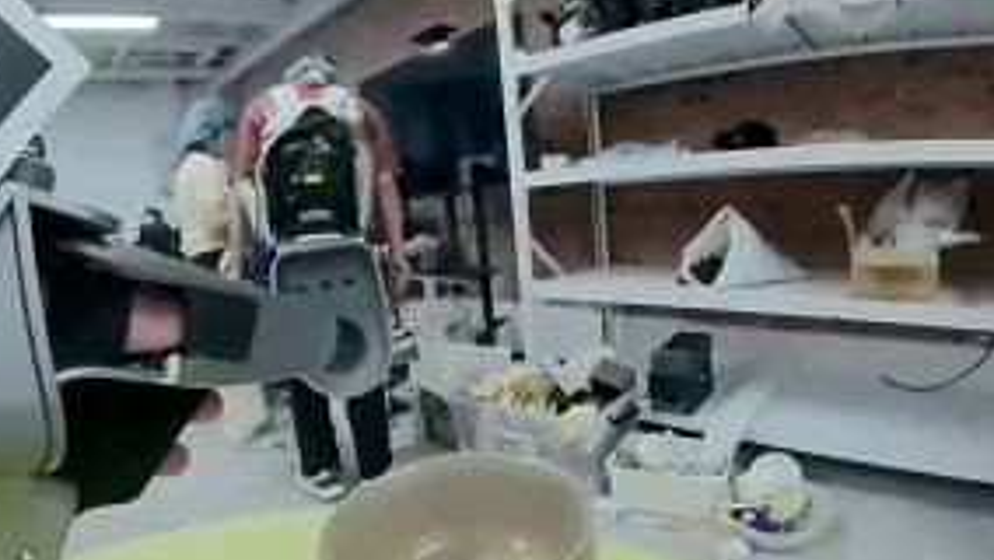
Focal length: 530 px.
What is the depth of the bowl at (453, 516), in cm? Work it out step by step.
Actual size ≈ 12.2 cm
Opposite edges: (324, 534), (585, 510)
Size in the image = √((585 - 324)² + (534 - 510)²) = 262 px
Depth = focal length × actual size / size in the image = 530 × 12.2 / 262 = 24.7 cm
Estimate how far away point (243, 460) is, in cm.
214.7
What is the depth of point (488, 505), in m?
0.265
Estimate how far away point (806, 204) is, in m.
1.959
